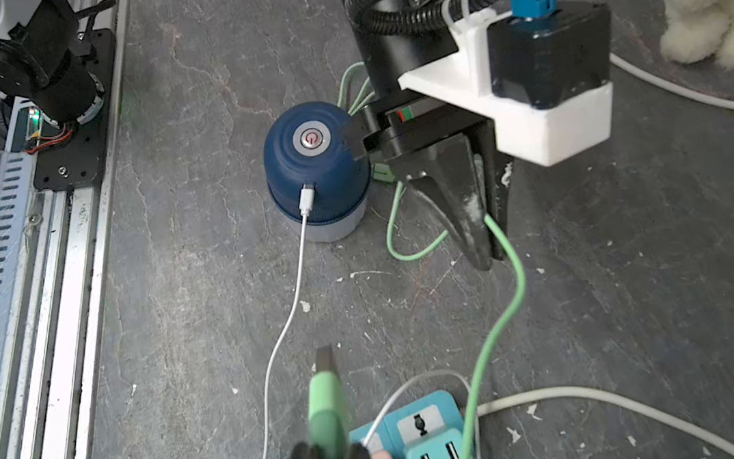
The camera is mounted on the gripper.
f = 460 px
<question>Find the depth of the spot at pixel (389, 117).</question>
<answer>23.4 centimetres</answer>
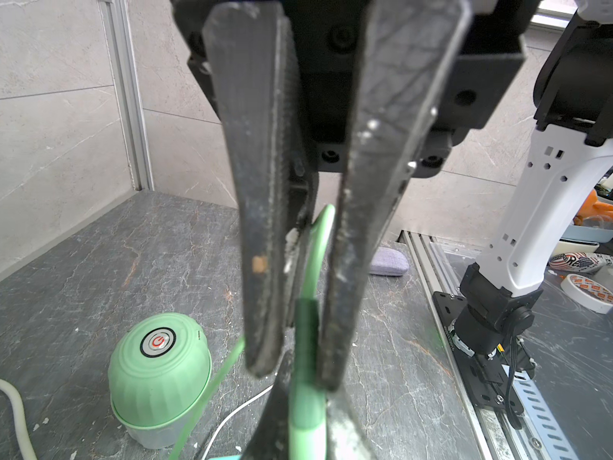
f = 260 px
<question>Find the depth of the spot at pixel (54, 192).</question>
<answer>49.2 centimetres</answer>
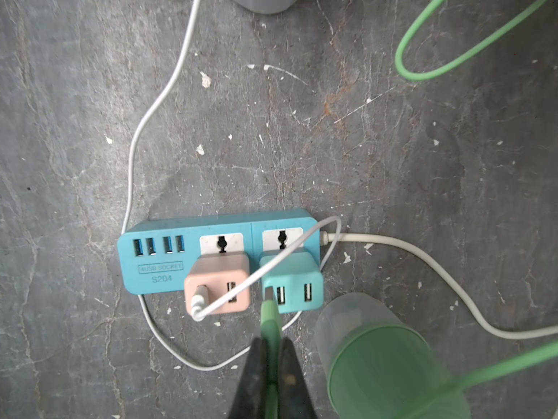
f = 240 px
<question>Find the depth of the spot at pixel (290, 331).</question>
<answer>24.5 centimetres</answer>
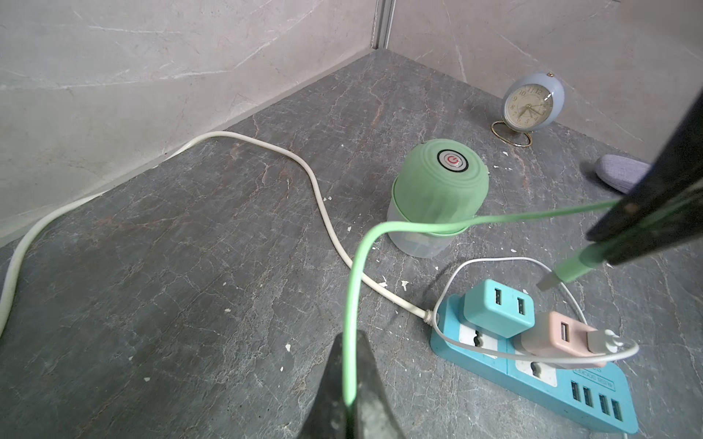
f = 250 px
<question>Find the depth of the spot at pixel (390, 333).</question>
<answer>24.3 centimetres</answer>
